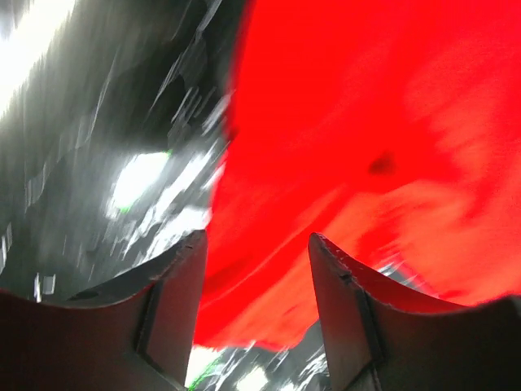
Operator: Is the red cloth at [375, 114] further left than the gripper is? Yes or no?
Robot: No.
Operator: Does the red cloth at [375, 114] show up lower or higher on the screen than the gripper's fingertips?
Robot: The red cloth at [375, 114] is higher in the image.
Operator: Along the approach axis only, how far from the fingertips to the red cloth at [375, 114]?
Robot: Roughly 11 cm ahead of the tips.
